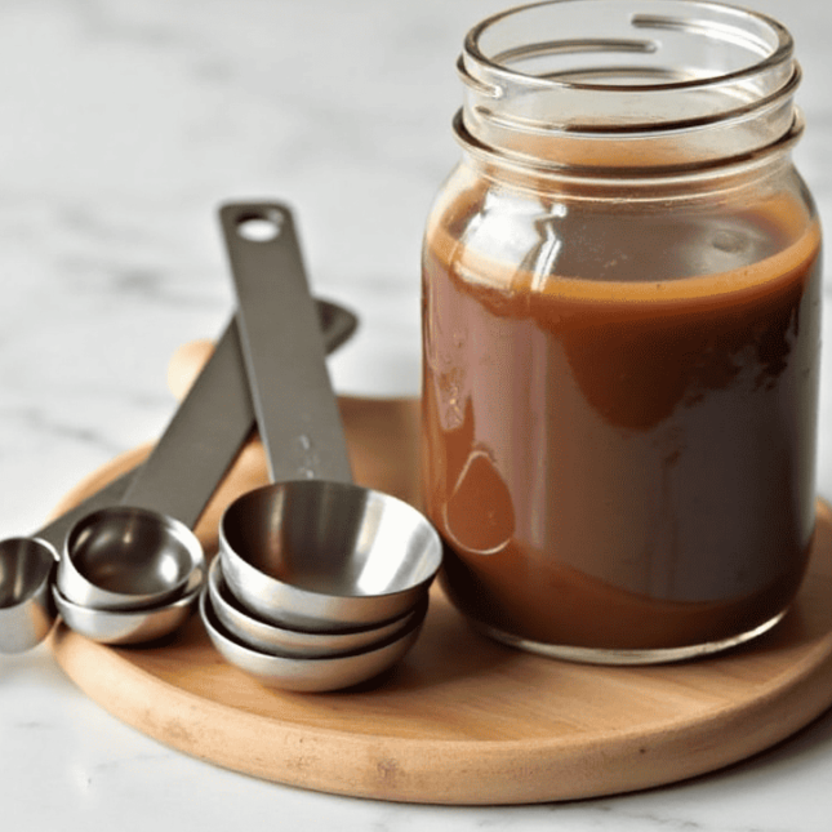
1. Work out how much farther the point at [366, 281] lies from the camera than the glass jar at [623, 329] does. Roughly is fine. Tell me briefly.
Around 25 centimetres, I think.
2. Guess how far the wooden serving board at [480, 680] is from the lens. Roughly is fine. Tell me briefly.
55 centimetres, roughly.
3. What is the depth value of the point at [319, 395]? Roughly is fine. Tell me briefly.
It's roughly 62 centimetres from the lens.
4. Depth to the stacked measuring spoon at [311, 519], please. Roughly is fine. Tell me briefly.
Maybe 57 centimetres.
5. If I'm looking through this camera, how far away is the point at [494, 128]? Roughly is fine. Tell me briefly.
54 centimetres from the camera.
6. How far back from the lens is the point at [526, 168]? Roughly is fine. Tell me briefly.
That's 52 centimetres.
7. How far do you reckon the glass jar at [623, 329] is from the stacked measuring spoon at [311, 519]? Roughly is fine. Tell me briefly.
That's roughly 9 centimetres.
